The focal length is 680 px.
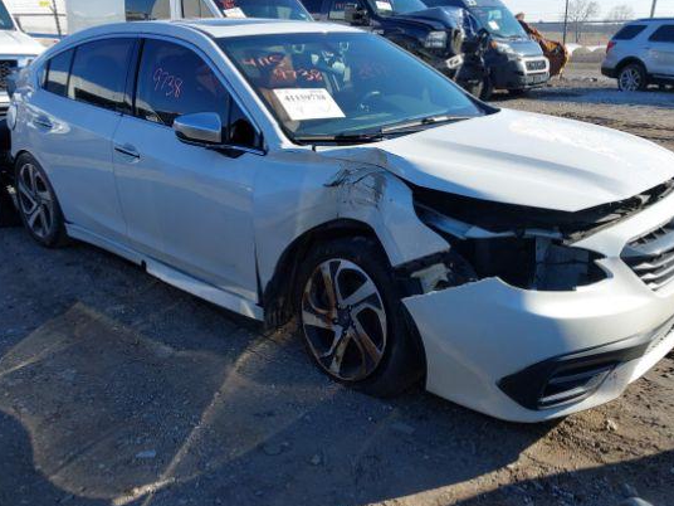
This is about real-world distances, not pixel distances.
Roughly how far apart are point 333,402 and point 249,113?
148 cm

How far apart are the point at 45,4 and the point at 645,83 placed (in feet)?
56.0

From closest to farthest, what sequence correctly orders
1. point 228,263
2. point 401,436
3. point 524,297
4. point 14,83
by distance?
point 524,297
point 401,436
point 228,263
point 14,83

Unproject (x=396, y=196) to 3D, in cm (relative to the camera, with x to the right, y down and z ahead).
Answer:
(25, -23, 285)

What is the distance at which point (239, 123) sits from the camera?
3482 millimetres

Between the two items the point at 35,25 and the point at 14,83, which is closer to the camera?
the point at 14,83

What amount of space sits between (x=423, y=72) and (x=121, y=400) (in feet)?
8.64

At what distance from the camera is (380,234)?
2.91 m

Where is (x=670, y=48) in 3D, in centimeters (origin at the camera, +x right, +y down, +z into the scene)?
(749, -458, 1504)

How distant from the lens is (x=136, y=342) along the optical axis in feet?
12.8

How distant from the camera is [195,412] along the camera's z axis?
3.21 meters

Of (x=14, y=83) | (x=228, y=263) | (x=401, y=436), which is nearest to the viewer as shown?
(x=401, y=436)

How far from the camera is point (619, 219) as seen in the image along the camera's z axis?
9.04 ft

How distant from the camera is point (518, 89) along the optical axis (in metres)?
15.0

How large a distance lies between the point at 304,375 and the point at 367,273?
77 cm

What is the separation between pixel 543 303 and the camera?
2495 mm

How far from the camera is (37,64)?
5313mm

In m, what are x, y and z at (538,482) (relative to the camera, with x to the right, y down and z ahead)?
(0.80, 0.91, 2.67)

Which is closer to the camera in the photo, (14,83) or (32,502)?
(32,502)

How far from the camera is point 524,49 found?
556 inches

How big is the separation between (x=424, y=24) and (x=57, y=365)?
34.8 ft

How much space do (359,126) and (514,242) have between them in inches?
47.8

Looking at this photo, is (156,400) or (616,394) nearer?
(616,394)
